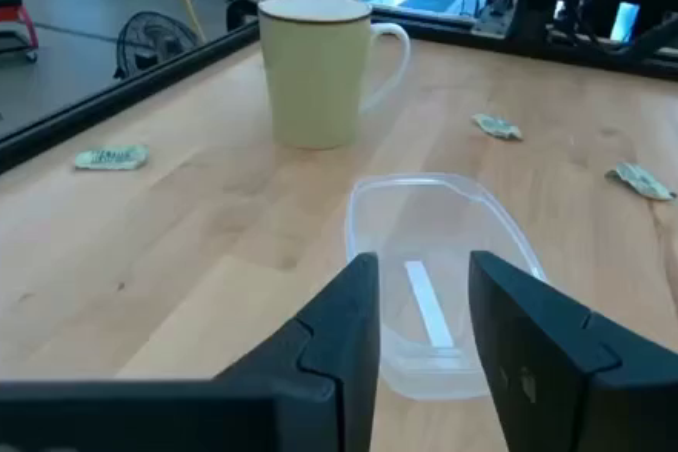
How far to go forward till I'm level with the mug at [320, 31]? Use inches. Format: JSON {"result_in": 11.9}
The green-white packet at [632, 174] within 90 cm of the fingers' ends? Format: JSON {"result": true}
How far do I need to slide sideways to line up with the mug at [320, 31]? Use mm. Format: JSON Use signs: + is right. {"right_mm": -53}
